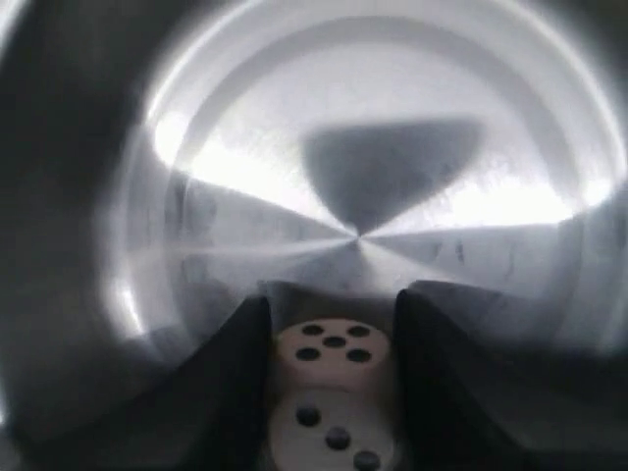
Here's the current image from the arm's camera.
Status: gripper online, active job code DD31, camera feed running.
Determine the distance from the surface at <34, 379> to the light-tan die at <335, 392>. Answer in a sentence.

I get 7.0cm.

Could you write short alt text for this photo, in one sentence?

A pale die with dark spots sits between two dark gripper fingers, with a shiny round metal surface behind it.

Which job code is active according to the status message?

Job code DD31

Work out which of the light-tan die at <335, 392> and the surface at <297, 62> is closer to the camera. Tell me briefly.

the light-tan die at <335, 392>

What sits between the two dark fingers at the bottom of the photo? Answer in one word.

Die

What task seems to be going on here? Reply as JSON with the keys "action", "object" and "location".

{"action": "picking up or placing", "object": "die", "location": "round shiny metal container"}

